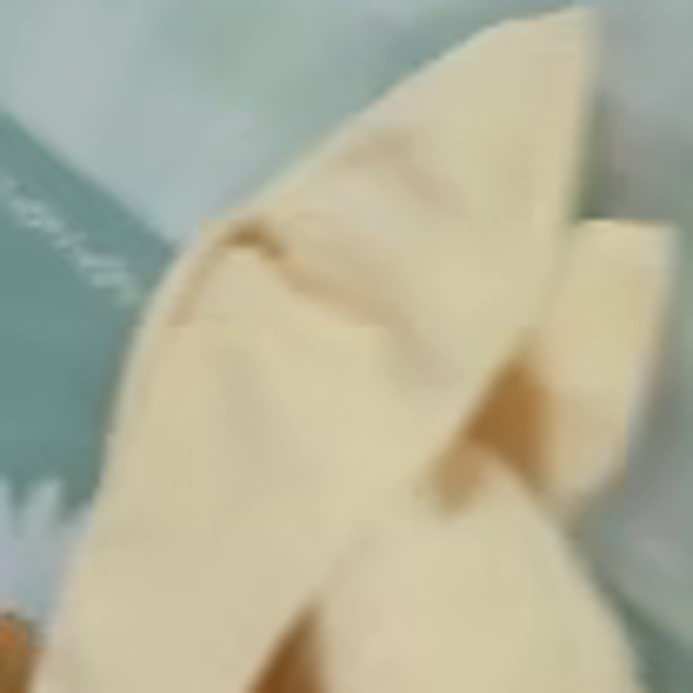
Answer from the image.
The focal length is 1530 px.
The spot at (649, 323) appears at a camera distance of 36 cm.
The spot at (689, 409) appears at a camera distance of 36 cm.
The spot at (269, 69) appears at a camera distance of 44 cm.
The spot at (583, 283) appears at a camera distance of 36 cm.
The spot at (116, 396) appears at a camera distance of 44 cm.
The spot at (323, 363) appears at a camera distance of 37 cm.
